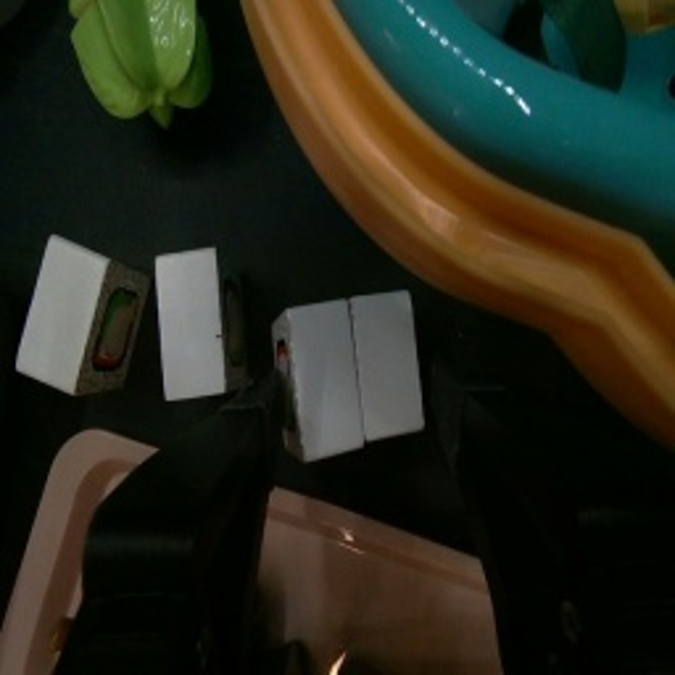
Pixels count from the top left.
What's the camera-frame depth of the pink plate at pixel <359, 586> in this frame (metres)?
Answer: 0.182 metres.
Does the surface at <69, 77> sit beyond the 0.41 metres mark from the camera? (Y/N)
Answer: N.
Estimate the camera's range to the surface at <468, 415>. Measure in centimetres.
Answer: 11.6 centimetres.
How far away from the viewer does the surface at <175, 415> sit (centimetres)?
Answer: 18.9 centimetres.
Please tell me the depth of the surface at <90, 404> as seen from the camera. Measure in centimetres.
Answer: 18.9 centimetres.
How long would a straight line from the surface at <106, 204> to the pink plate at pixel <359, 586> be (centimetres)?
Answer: 17.6 centimetres.
